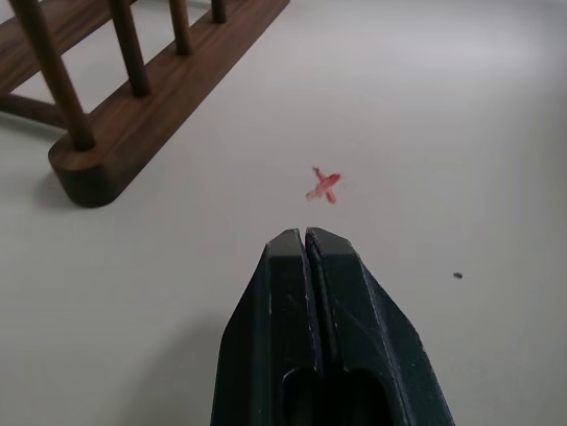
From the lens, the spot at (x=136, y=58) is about 0.16 metres away.
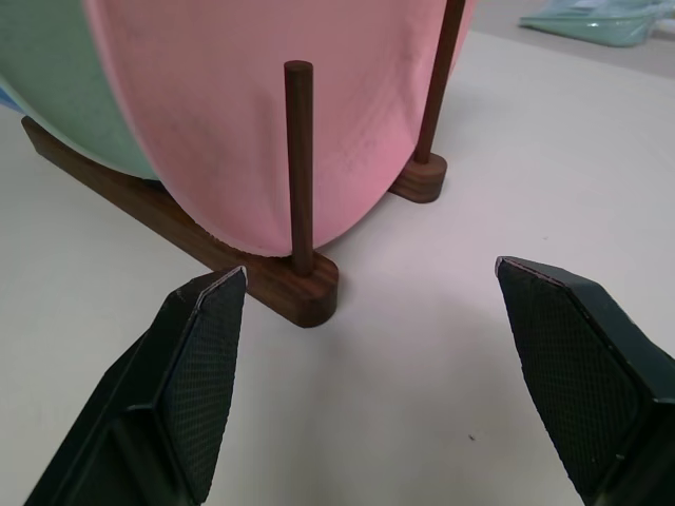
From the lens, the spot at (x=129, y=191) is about 0.20 metres away.
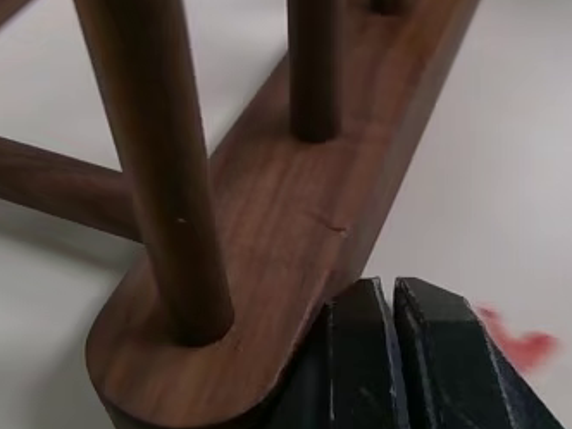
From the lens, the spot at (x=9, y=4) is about 0.17 metres away.
